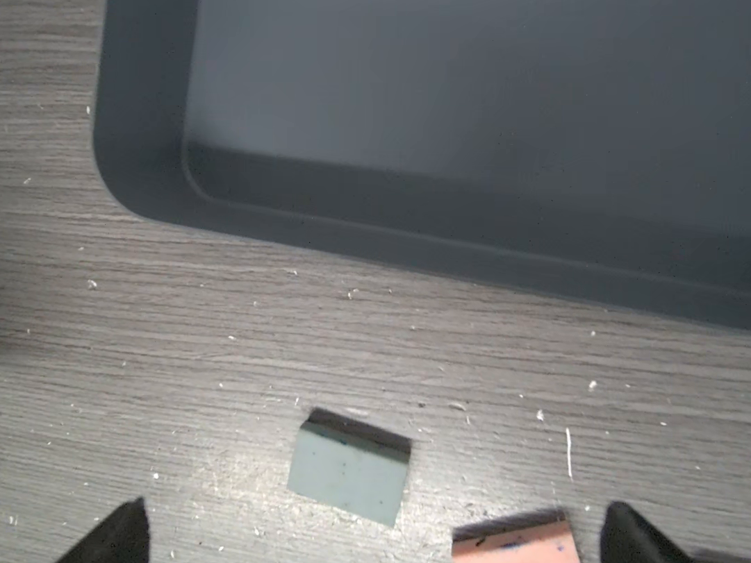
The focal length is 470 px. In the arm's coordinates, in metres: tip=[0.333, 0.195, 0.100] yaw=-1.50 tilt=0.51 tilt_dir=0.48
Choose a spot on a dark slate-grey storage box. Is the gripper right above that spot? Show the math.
Dark slate-grey storage box: at (144, 55)
Where the gripper would land: (435, 398)
Error right in the image: about -0.099 m
Error up in the image: about 0.116 m
Image right, in the arm's axes = (cos(yaw), sin(yaw)) = (cos(-1.50), sin(-1.50)) = (0.071, -0.997)
Image up, in the arm's axes = (-sin(yaw), cos(yaw)) = (0.997, 0.071)
Move = error right * image right + error up * image up = -0.099 * (0.071, -0.997) + 0.116 * (0.997, 0.071) = (0.109, 0.107) m
Goal = tip + move = (0.333, 0.195) + (0.109, 0.107) = (0.442, 0.302) m
Distance to move = sqrt(0.109^2 + 0.107^2) = 0.153 m
Lined up (within 0.02 m)? 0.153 >= 0.02, so no
